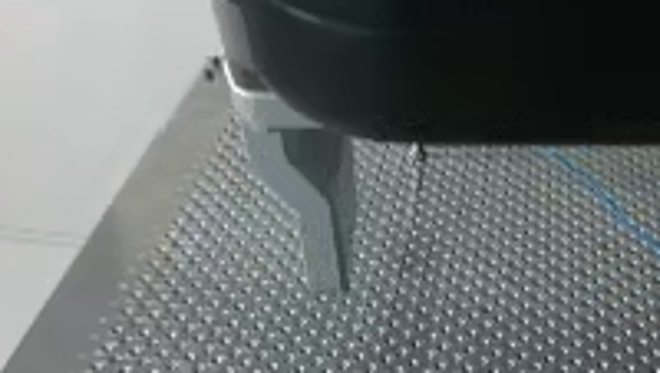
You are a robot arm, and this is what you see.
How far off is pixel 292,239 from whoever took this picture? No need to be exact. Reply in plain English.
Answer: The z-distance from the camera to pixel 292,239 is 0.86 m.
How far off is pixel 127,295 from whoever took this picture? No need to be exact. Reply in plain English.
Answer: The z-distance from the camera to pixel 127,295 is 0.80 m.
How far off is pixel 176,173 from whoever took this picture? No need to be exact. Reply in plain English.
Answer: The z-distance from the camera to pixel 176,173 is 0.94 m.
